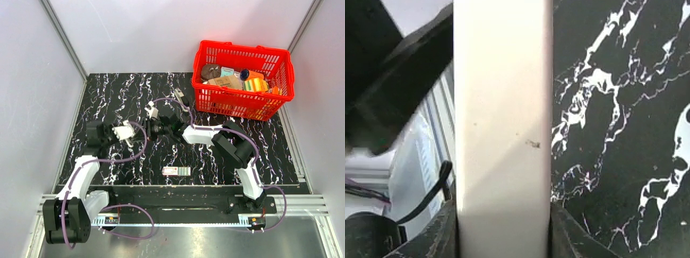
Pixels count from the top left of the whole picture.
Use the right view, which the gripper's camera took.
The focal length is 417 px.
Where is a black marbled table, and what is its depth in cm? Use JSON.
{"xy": [677, 61], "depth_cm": 22.9}
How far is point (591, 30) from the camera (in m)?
0.293
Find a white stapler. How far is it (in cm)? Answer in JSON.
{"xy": [501, 93], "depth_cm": 11.3}
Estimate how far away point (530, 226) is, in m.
0.122
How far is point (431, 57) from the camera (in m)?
0.168
